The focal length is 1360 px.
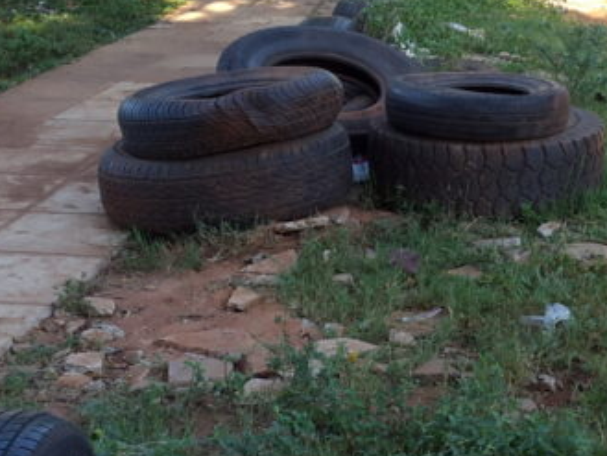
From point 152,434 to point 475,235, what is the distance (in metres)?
2.02

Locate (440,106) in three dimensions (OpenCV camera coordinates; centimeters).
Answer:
(54, -48, 535)

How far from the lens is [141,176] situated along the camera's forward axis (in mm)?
5316

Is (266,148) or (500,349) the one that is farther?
(266,148)

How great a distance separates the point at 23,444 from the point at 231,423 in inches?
34.7

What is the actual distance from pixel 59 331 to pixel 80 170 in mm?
2117

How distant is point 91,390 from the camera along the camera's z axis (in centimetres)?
394

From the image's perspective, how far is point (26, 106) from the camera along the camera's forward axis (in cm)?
794

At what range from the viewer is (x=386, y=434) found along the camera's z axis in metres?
3.45

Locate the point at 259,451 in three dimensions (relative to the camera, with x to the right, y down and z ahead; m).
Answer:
(-0.10, 0.53, 3.32)

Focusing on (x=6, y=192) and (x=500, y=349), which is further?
(x=6, y=192)

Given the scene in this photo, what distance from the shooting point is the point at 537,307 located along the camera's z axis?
4350 mm

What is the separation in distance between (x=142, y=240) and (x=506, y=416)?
7.10 ft

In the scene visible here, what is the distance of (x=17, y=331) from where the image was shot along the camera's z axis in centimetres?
448

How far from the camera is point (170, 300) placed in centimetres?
472

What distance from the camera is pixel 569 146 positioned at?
5.35 meters

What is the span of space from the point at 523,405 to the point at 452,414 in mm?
382

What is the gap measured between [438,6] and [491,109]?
5.31 m

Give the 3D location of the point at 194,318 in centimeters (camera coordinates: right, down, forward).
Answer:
(-35, 29, 451)

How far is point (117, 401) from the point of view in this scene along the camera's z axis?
3749mm
